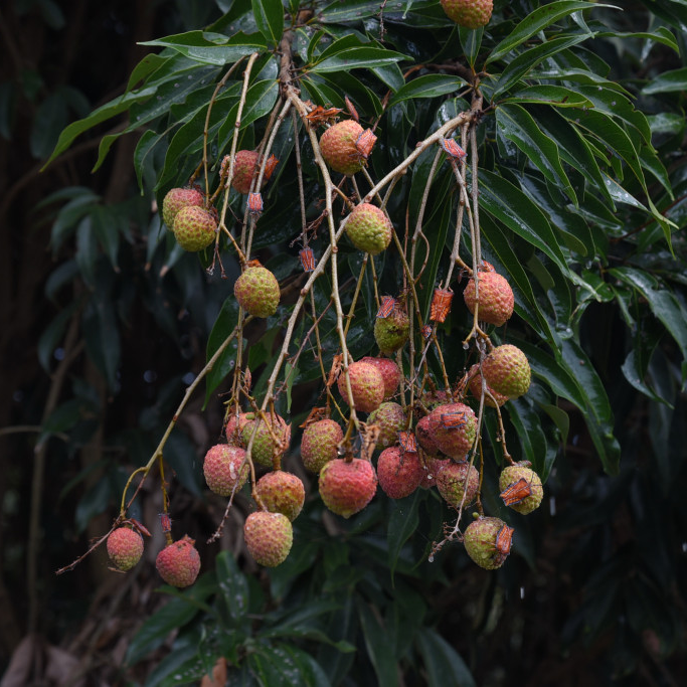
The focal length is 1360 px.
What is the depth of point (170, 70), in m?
0.895
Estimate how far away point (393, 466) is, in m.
0.764
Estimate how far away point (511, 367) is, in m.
0.734
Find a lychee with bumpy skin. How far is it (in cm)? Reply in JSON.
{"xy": [489, 296], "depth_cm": 73.5}
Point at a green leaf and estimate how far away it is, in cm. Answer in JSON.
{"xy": [210, 46], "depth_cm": 85.0}
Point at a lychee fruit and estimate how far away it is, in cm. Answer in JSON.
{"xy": [347, 486], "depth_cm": 71.8}
